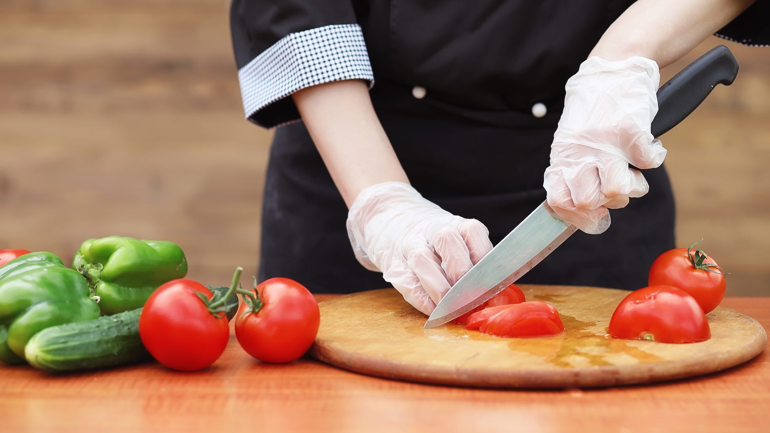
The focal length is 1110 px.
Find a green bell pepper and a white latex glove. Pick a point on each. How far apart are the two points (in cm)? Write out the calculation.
Green bell pepper: at (128, 270), depth: about 89.7 cm
White latex glove: at (604, 141), depth: about 93.3 cm
Gap across the image: about 40.6 cm
Depth gap = 93.3 - 89.7 = 3.6 cm
Distance = sqrt(gap across the image^2 + depth gap^2) = sqrt(40.6^2 + 3.6^2) = 40.8 cm
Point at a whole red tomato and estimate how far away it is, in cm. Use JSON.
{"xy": [185, 324], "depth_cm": 81.7}
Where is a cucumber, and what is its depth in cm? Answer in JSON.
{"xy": [98, 341], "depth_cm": 82.6}
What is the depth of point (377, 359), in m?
0.83
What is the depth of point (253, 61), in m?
1.11
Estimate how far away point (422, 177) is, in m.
1.18
